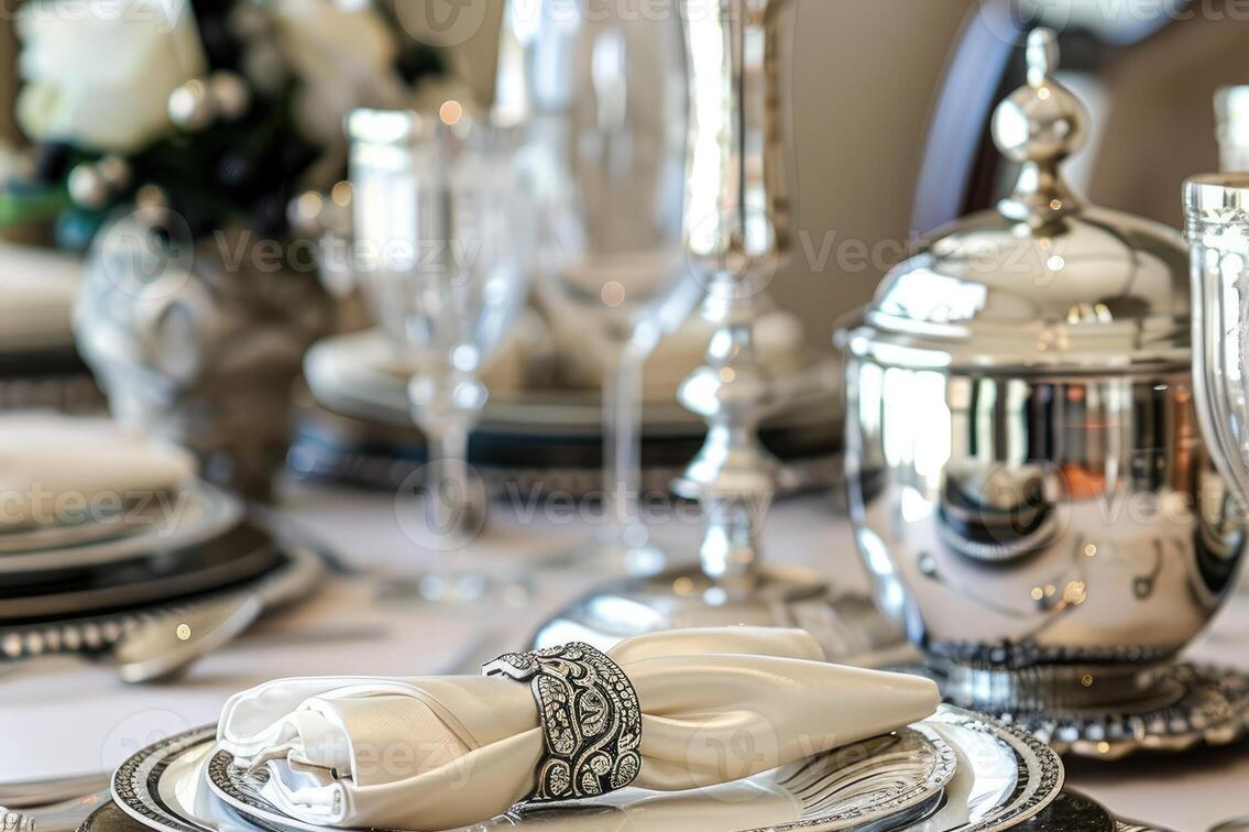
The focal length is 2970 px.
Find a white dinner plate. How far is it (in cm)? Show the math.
Position in the image: (966, 816)
Endpoints: (131, 816), (1056, 789)
Span in the image = sqrt((1056 - 131)^2 + (816 - 789)^2) = 925 px
Physical span: about 26.8 cm
Depth = focal length * physical span / span in the image = 2970 * 26.8 / 925 = 86.0 cm
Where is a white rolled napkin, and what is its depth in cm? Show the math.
Position in the image: (505, 734)
Endpoints: (223, 750), (937, 691)
Span in the image = sqrt((937 - 223)^2 + (750 - 691)^2) = 716 px
Physical span: about 21.2 cm
Depth = focal length * physical span / span in the image = 2970 * 21.2 / 716 = 87.9 cm
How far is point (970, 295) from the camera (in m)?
1.10
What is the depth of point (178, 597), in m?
1.24
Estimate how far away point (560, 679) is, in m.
0.89
